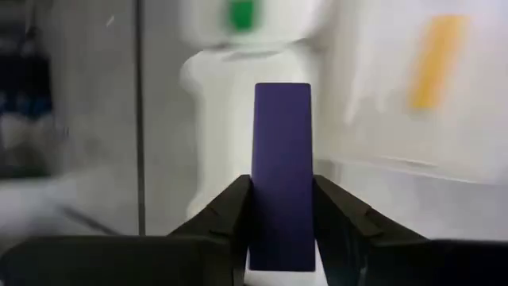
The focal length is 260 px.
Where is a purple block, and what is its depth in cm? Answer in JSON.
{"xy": [281, 249], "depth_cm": 9.1}
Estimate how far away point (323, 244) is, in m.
0.087
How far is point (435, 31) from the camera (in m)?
0.231
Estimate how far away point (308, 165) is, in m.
0.099
